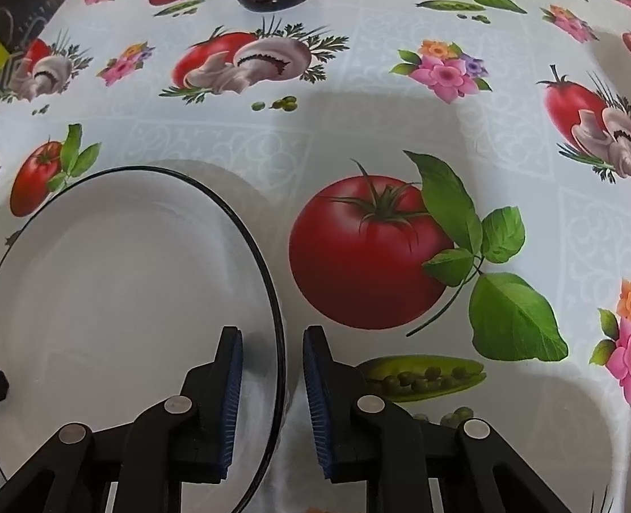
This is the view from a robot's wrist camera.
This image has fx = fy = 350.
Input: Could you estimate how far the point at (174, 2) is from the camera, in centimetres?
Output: about 25.8 cm
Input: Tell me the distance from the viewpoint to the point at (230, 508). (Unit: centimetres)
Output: about 10.3 cm
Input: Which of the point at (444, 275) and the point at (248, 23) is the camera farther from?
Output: the point at (248, 23)
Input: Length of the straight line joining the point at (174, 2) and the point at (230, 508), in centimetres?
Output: about 39.5 cm
